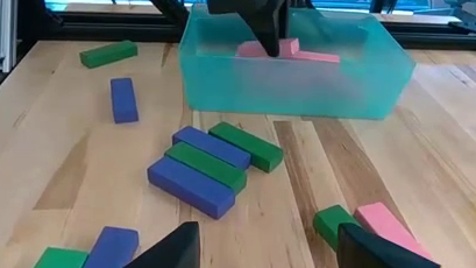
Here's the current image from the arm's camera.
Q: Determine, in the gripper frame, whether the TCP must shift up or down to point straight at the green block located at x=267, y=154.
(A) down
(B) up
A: (A) down
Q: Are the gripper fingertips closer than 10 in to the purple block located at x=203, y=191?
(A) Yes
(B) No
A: (A) Yes
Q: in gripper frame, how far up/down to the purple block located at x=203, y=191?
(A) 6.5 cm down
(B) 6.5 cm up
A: (A) 6.5 cm down
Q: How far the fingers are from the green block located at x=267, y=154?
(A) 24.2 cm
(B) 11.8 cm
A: (A) 24.2 cm
